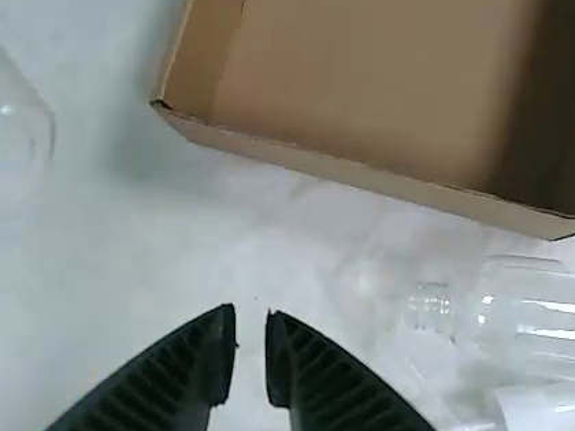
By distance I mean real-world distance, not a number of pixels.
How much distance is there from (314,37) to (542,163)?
0.11 meters

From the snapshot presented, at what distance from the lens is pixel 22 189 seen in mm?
265

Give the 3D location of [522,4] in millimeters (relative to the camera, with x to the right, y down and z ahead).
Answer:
(96, -86, 260)

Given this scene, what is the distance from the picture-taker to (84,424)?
0.315 feet

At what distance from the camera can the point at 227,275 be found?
0.25m

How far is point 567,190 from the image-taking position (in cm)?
22.8

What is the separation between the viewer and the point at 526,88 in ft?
0.83

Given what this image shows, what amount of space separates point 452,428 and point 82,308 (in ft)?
0.51

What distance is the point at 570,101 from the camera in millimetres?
251

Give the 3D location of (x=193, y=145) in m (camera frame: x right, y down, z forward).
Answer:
(-0.040, -0.030, 0.262)

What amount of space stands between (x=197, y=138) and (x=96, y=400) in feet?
0.52

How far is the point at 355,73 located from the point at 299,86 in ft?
0.08

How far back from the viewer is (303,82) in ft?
0.86

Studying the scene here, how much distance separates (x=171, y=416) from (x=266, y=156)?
0.503ft

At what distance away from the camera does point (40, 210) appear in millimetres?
263

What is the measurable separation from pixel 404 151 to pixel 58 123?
0.488ft

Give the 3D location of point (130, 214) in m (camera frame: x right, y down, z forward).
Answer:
(-0.066, -0.001, 0.260)

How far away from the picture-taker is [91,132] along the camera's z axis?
0.27 metres
